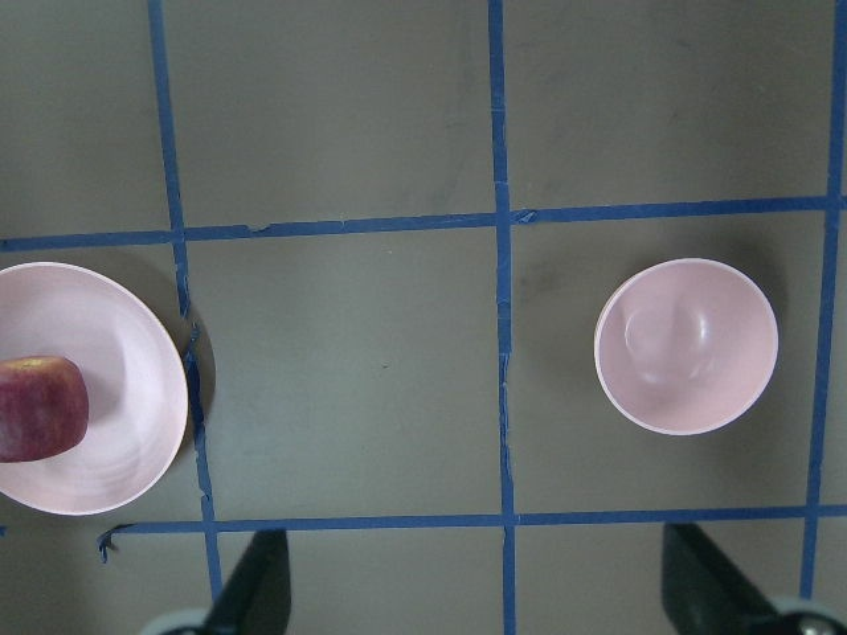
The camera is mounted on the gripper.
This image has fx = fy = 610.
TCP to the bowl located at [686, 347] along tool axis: 291 millimeters.
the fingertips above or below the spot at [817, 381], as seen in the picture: Below.
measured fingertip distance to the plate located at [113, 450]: 412 millimeters.
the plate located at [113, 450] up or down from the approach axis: Down.
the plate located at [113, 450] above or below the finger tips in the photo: Above.
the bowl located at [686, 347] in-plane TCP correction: 175 millimeters right, then 8 millimeters up.
